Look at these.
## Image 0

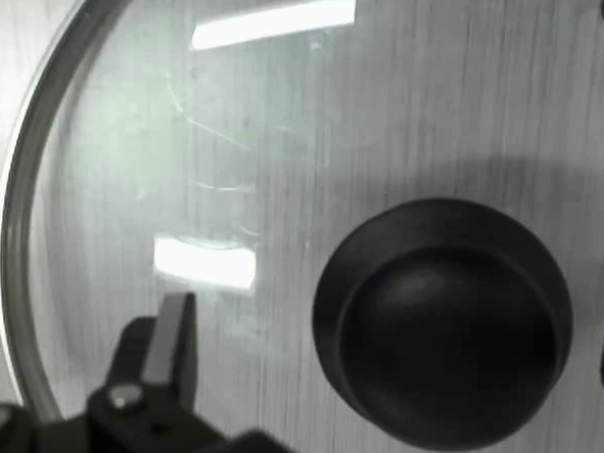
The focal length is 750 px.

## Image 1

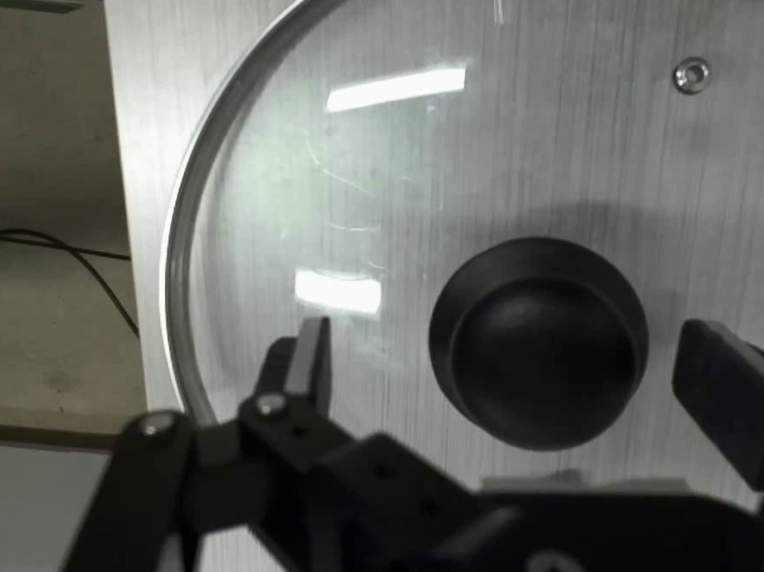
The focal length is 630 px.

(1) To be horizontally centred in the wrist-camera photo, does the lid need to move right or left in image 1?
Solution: left
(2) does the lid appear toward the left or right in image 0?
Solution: right
